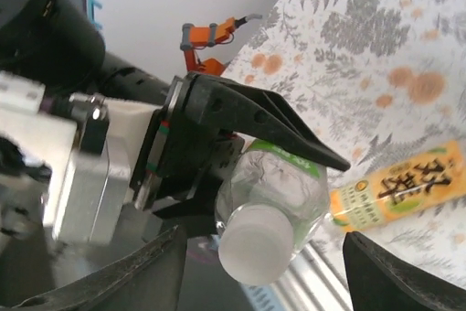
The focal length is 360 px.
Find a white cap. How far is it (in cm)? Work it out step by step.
Location: (257, 241)
Endpoints: (235, 279), (279, 210)
Span in the image = sqrt((279 - 235)^2 + (279 - 210)^2) = 82 px
True span: about 3.6 cm
Depth = focal length * true span / span in the image = 360 * 3.6 / 82 = 15.8 cm
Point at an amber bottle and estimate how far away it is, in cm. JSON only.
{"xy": [403, 185], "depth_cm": 39.4}
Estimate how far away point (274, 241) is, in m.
0.153
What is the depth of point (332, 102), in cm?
55.3
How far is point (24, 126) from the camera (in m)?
0.132
